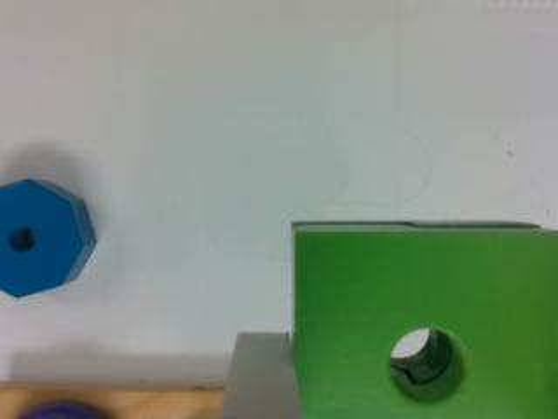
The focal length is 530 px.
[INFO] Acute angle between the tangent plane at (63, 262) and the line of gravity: 83°
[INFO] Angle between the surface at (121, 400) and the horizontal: 1°
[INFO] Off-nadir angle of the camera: 2°
